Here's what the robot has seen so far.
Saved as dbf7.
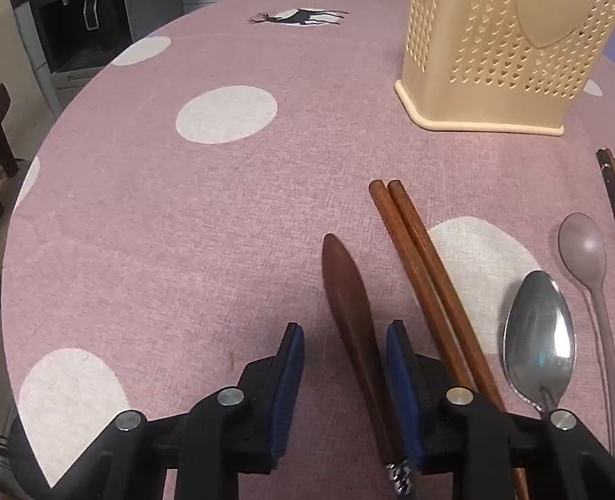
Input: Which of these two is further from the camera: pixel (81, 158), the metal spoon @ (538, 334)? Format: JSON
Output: {"answer": "pixel (81, 158)"}
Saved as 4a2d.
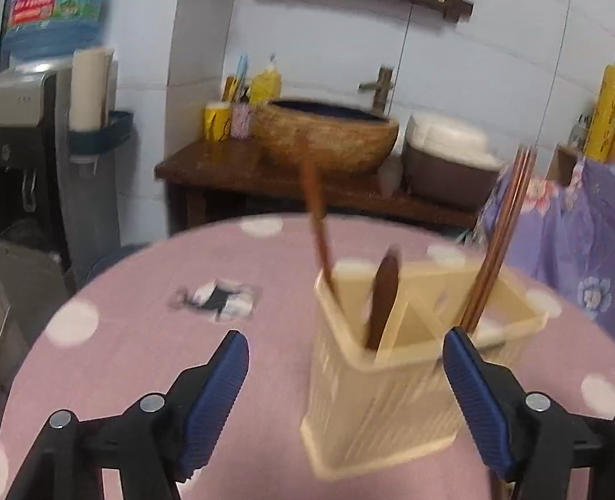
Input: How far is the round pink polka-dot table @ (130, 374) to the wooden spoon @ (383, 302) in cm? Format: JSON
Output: {"answer_cm": 25}
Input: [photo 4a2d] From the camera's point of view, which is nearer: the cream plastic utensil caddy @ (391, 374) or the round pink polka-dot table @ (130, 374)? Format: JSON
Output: {"answer": "cream plastic utensil caddy"}
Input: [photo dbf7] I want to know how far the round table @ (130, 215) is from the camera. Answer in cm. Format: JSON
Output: {"answer_cm": 17}
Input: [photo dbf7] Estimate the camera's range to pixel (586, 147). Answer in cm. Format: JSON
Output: {"answer_cm": 20}
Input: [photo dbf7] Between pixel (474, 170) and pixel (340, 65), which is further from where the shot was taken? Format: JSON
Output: {"answer": "pixel (340, 65)"}
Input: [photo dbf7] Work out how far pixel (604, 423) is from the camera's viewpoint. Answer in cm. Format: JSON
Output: {"answer_cm": 10}
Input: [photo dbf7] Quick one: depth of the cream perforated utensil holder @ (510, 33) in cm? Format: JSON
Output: {"answer_cm": 14}
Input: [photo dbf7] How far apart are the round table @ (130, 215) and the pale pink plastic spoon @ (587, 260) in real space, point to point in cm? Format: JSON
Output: {"answer_cm": 24}
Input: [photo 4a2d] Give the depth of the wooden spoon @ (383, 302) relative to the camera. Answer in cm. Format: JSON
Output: {"answer_cm": 21}
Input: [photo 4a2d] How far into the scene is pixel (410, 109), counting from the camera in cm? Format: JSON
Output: {"answer_cm": 108}
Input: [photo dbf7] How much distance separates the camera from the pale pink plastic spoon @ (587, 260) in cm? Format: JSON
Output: {"answer_cm": 13}
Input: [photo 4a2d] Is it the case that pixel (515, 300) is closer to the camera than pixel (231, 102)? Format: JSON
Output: {"answer": true}
